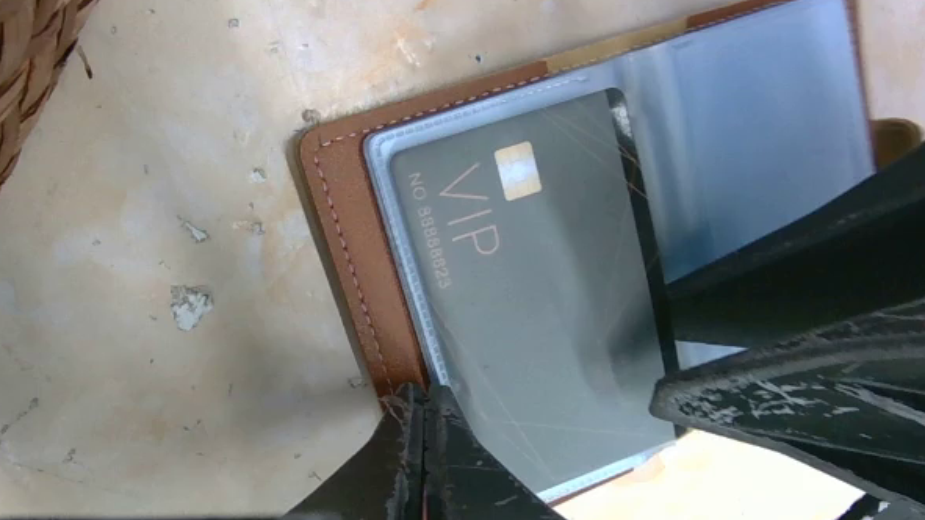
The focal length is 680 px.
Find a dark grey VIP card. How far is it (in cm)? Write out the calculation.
Location: (518, 190)
Edge pixels: (504, 119), (582, 485)
Size in the image = √((582 - 504)² + (485 - 119)²) = 374 px
True size ≈ 8.8 cm
Distance from the camera = focal length × true size / size in the image = 680 × 8.8 / 374 = 16.0 cm
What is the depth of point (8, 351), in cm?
12.1
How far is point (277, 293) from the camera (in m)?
0.14
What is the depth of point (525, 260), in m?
0.15
